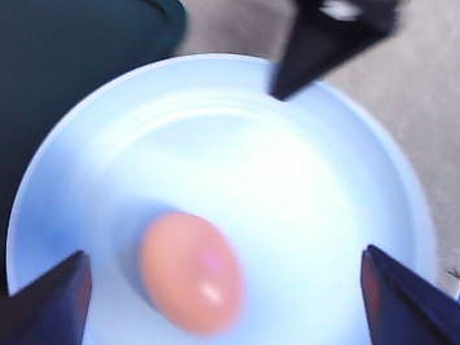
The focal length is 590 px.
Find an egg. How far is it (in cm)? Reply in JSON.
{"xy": [190, 270], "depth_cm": 27.0}
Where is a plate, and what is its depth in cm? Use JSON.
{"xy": [303, 181], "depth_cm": 32.7}
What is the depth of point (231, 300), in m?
0.274
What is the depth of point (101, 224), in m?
0.304
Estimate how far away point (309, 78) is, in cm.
29.6
